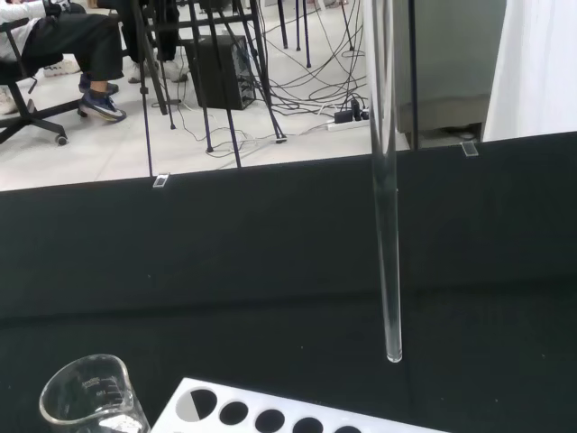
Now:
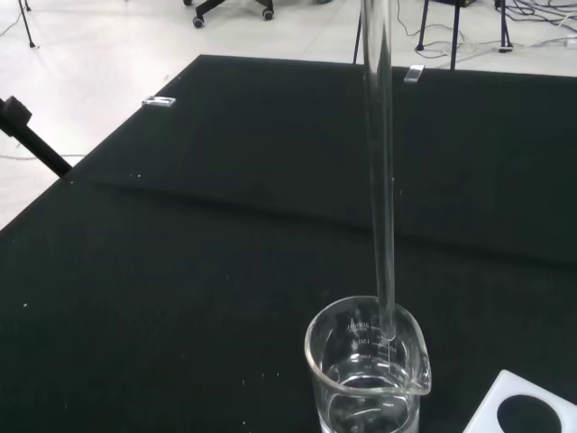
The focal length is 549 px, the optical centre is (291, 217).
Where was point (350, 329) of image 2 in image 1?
[84, 386]
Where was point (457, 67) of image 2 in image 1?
[242, 162]
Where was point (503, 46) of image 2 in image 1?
[278, 138]
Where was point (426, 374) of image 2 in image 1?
[130, 397]
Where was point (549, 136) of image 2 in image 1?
[259, 211]
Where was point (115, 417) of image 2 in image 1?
out of view
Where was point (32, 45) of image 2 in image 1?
out of view
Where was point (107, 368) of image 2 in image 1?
out of view
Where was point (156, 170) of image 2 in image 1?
out of view
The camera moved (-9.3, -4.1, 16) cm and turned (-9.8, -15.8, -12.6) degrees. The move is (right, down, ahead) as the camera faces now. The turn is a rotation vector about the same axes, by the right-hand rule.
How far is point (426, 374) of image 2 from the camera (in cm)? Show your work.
In image 1: (130, 397)
Lens distortion: small
Without the rotation = (130, 397) rotated by (9.8, 15.8, 12.6) degrees = (265, 272)
Parallax in x = 265 - 426 = -161 px
Pixels from centre = 265 - 291 = -26 px
Depth = (focal length * move right - pixels from centre * move ahead) / parallax = (549 * (-9.3) - (-26) * 16) / (-161) = (-5105.7 - (-416)) / (-161) = -4689.7 / (-161) = 29.1 cm
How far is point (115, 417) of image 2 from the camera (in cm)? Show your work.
In image 1: out of view, so can't triangulate
Depth: about 40.3 cm
